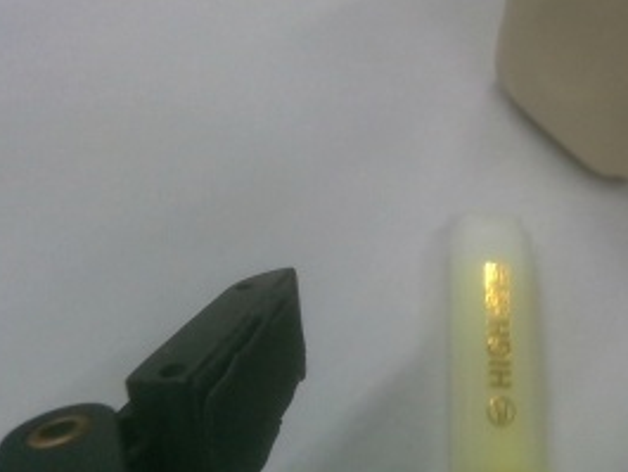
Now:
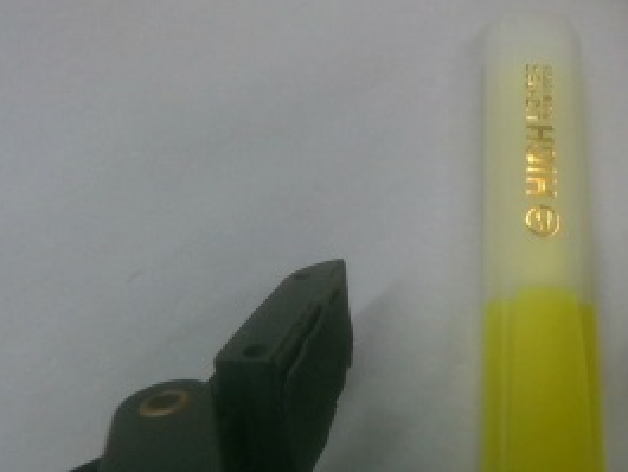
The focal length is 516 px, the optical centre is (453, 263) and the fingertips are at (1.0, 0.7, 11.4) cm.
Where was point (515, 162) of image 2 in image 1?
[478, 352]
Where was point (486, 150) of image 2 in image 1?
[452, 341]
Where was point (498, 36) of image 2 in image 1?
[461, 237]
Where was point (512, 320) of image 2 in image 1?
out of view
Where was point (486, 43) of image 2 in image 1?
[451, 240]
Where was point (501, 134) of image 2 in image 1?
[465, 327]
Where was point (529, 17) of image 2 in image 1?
[487, 218]
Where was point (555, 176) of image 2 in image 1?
[512, 367]
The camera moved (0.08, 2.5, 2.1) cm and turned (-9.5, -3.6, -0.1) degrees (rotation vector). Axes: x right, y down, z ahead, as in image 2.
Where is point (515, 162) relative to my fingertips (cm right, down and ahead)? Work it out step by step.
Same point in image 1: (478, 352)
Lens distortion: small
With the camera's turn undone = (478, 352) rotated by (9.5, 3.6, 0.1) degrees = (510, 266)
Disparity in y = 266 - 162 = 104 px
Pixels from centre = 266 - 263 = 3 px
Depth = (focal length * move down - pixels from centre * move ahead) / disparity = (516 * 2.5 - 3 * 2.1) / 104 = (1290 - 6.3) / 104 = 1283.7 / 104 = 12.3 cm
Right of the camera = (x - centre x) * depth / focal length = (515 - 453) * 12.3 / 516 = 1.5 cm
Down from the camera = (y - centre y) * depth / focal length = (162 - 263) * 12.3 / 516 = -2.4 cm
Offset = (right, down, depth) - fingertips = (1.5, -2.4, 12.3) - (1.0, 0.7, 11.4) = (0.5, -3.1, 0.9) cm
Between the fingers? no
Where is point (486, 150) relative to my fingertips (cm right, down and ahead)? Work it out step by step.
Same point in image 1: (452, 341)
Lens distortion: small
With the camera's turn undone = (452, 341) rotated by (9.5, 3.6, 0.1) degrees = (484, 255)
Disparity in y = 255 - 150 = 105 px
Pixels from centre = 255 - 263 = -8 px
Depth = (focal length * move down - pixels from centre * move ahead) / disparity = (516 * 2.5 - (-8) * 2.1) / 105 = (1290 - (-16.8)) / 105 = 1306.8 / 105 = 12.4 cm
Right of the camera = (x - centre x) * depth / focal length = (486 - 453) * 12.4 / 516 = 0.8 cm
Down from the camera = (y - centre y) * depth / focal length = (150 - 263) * 12.4 / 516 = -2.7 cm
Offset = (right, down, depth) - fingertips = (0.8, -2.7, 12.4) - (1.0, 0.7, 11.4) = (-0.2, -3.4, 1.0) cm
Between the fingers? no
